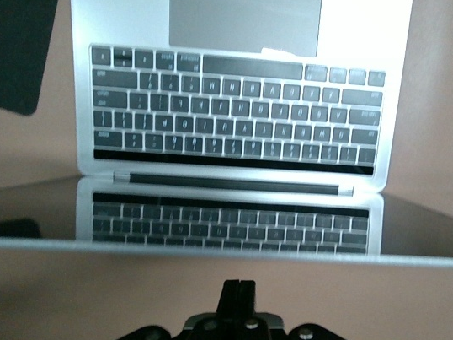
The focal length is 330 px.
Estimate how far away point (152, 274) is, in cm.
33.8
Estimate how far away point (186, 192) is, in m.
0.320
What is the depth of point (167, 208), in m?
0.318
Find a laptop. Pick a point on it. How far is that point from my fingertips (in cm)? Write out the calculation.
Where the fingertips would meet: at (239, 300), depth: about 16.4 cm
Laptop: at (237, 93), depth: about 30.4 cm
Forward = object depth - fingertip depth = 30.4 - 16.4 = 14.0 cm
Right of the fingertips: about -1.1 cm
Down from the fingertips: about -14.0 cm
Total distance = sqrt(forward^2 + right^2 + down^2) = sqrt(14.0^2 + (-1.1)^2 + (-14.0)^2) = 19.8 cm
